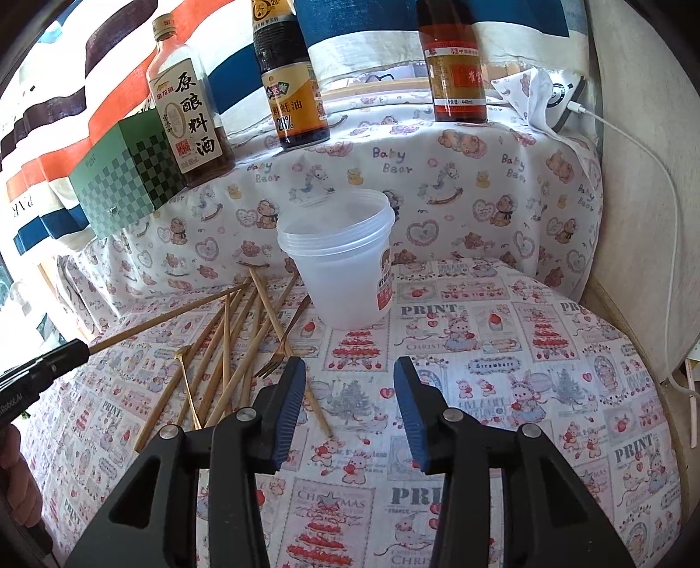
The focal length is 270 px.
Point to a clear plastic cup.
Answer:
(345, 261)

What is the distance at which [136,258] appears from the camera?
325 mm

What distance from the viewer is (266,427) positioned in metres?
0.071

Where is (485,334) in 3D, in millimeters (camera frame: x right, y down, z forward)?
(117, 35, 209)

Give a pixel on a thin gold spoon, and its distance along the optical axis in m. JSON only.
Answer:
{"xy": [187, 380], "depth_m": 0.226}

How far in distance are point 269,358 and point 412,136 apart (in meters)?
0.250

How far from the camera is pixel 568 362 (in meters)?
0.166

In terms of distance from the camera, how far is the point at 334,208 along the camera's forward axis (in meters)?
0.259

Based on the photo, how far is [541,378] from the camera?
16.3 cm

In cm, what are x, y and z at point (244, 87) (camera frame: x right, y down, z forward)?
(-13.3, -26.1, 24.3)

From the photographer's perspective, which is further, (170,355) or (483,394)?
(170,355)

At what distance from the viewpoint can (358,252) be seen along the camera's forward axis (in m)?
0.193

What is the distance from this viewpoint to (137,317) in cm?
35.1

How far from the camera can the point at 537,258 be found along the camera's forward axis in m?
0.253

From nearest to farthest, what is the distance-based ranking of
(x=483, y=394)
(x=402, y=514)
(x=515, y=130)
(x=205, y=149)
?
1. (x=402, y=514)
2. (x=483, y=394)
3. (x=515, y=130)
4. (x=205, y=149)

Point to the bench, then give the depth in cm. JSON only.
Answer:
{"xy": [502, 349], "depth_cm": 19.4}

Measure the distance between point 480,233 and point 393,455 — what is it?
242mm

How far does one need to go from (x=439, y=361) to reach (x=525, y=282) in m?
0.147

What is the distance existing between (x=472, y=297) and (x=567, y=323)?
0.107 metres

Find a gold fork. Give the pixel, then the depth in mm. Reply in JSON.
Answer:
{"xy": [280, 349], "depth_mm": 241}

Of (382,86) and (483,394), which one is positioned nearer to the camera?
(483,394)
